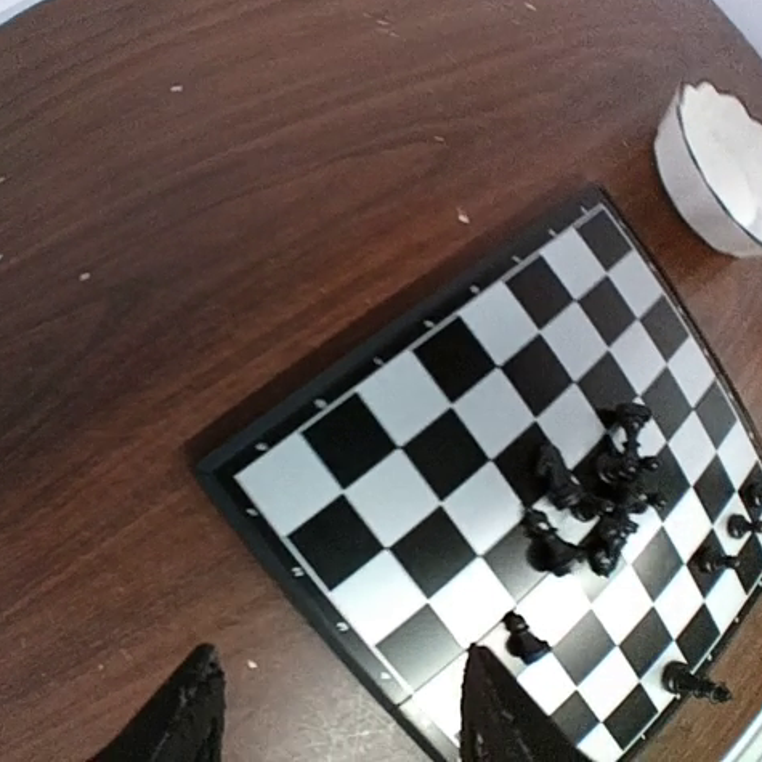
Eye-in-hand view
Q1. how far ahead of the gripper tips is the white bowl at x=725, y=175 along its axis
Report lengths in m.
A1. 0.309

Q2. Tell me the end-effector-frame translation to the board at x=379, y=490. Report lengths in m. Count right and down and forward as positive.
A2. [0.015, 0.047, 0.131]

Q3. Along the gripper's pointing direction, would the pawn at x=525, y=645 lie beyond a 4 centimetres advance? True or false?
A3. True.

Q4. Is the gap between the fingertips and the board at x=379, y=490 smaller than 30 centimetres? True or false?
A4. True.

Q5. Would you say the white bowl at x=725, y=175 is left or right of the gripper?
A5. right

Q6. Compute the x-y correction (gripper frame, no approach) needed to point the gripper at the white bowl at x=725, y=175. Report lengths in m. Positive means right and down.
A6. [0.301, -0.108]

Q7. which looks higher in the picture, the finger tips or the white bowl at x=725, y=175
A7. The white bowl at x=725, y=175.

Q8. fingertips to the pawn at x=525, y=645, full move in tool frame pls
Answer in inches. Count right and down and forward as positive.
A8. [3.4, 4.6, 3.8]

